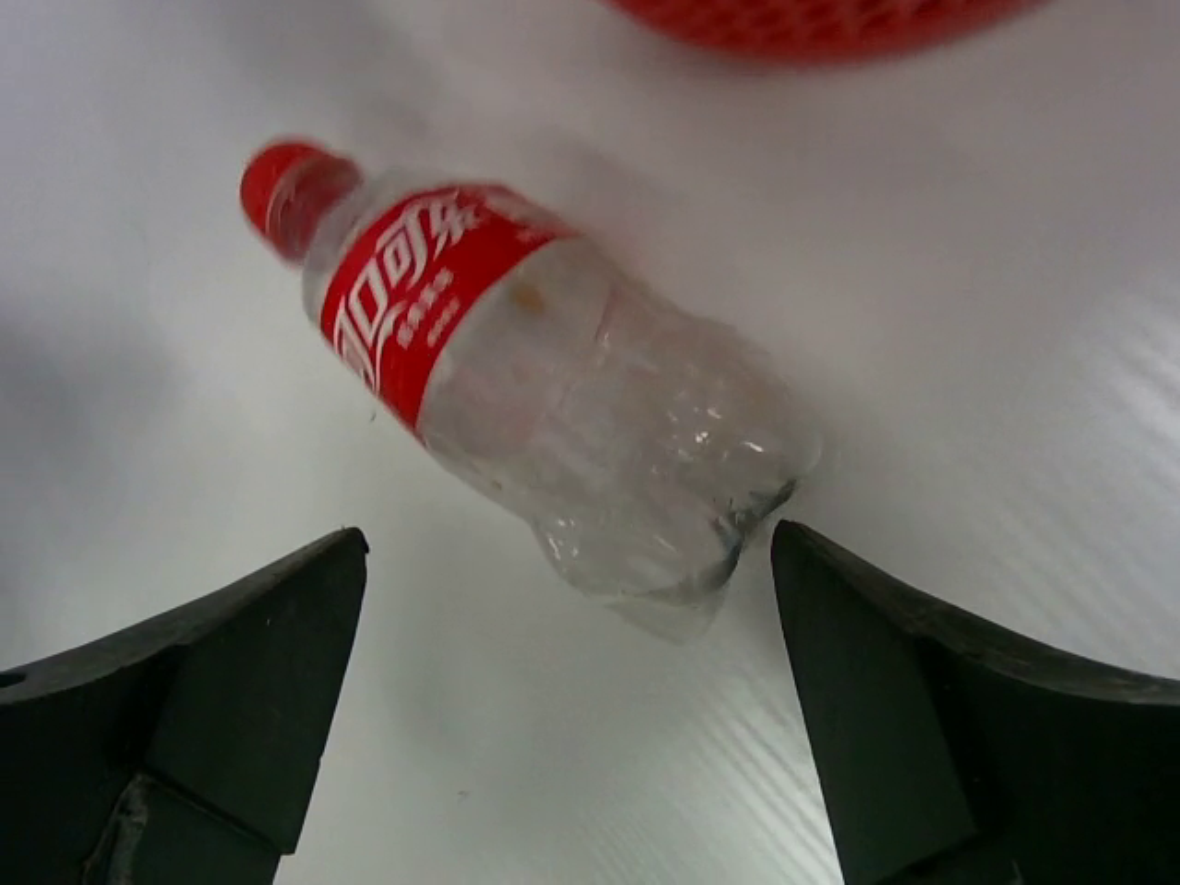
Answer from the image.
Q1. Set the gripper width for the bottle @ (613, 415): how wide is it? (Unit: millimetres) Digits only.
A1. 54

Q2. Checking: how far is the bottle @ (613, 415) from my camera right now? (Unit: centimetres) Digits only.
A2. 14.0

